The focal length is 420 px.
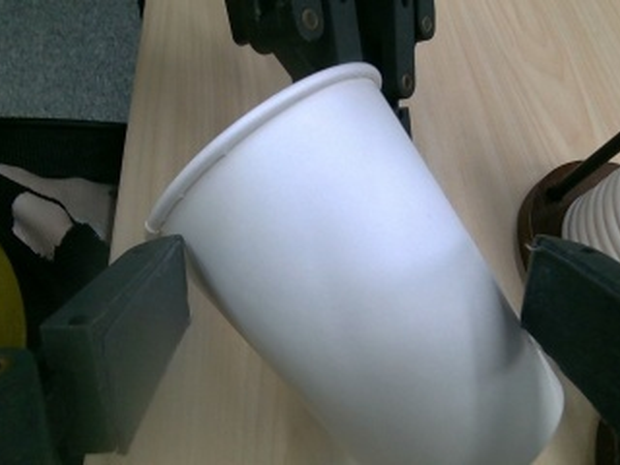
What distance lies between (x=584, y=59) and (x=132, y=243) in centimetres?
30.3

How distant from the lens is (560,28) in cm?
29.0

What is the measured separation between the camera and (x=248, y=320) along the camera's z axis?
8.8 cm

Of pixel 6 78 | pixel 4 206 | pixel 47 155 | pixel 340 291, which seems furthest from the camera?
pixel 6 78

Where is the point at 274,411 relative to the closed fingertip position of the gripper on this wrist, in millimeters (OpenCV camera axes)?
(-24, 59, 42)

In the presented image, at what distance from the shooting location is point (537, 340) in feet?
0.287

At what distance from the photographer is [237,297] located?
86 millimetres

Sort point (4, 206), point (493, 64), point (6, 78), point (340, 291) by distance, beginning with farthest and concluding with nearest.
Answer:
point (6, 78) → point (493, 64) → point (4, 206) → point (340, 291)

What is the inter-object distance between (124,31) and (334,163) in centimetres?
121.5

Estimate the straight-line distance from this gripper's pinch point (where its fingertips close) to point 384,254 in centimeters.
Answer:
2.6

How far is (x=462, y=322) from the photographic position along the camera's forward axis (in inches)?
3.22

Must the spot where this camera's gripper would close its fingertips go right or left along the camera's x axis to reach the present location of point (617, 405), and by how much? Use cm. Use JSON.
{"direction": "right", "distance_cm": 4.0}

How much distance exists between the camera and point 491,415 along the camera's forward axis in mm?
82

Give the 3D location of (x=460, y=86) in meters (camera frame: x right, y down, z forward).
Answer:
(0.089, -0.087, 0.248)

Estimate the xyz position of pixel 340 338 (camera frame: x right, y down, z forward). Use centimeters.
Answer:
(0.6, 2.0, 8.0)

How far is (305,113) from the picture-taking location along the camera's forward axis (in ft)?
0.303

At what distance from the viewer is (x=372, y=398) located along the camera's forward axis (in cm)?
8.2

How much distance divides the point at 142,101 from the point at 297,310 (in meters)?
0.172

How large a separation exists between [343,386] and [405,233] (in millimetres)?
35

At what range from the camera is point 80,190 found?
247mm

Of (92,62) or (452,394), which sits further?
(92,62)

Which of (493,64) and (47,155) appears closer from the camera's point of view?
(493,64)

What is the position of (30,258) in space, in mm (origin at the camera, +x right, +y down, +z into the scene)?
(-146, 14, 221)

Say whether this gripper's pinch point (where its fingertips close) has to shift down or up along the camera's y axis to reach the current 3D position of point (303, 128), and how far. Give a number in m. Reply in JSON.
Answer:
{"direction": "up", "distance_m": 0.029}

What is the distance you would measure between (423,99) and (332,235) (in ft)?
0.580

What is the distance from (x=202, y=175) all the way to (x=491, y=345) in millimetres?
67

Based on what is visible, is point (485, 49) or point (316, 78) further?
point (485, 49)
